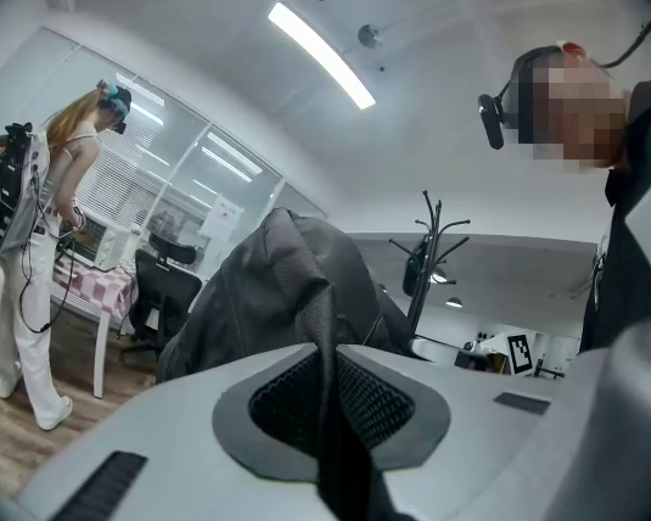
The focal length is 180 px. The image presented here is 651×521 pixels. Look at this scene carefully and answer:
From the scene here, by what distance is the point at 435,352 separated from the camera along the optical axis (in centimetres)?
18.9

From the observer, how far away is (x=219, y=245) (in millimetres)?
1884

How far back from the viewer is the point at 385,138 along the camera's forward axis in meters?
2.32

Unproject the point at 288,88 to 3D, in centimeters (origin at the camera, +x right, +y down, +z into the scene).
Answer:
(-46.4, -216.2, 175.7)

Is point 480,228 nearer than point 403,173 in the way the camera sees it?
Yes

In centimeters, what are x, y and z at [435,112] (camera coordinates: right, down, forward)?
(141.6, -190.4, 175.4)

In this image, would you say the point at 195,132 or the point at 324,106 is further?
the point at 324,106

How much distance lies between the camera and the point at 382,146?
2.45 m

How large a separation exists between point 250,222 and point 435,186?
2.38m

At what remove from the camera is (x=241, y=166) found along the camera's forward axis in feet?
6.29

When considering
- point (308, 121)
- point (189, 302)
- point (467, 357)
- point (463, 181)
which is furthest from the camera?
point (308, 121)

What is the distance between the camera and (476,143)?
5.733 ft

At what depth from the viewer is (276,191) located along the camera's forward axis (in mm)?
2231

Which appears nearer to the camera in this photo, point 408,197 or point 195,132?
point 195,132

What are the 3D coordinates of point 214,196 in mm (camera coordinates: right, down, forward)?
(-1218, -696, 1775)

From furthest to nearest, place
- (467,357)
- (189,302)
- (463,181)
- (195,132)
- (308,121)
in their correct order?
(308,121)
(463,181)
(195,132)
(189,302)
(467,357)

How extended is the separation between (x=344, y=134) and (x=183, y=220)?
7.880 feet

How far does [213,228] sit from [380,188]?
7.856 feet

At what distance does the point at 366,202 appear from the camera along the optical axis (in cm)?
274.4

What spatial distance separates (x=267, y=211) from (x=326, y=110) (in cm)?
159.4

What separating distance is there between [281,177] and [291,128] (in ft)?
2.51

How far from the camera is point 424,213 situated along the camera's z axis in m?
2.02

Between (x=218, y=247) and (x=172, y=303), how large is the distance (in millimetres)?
942
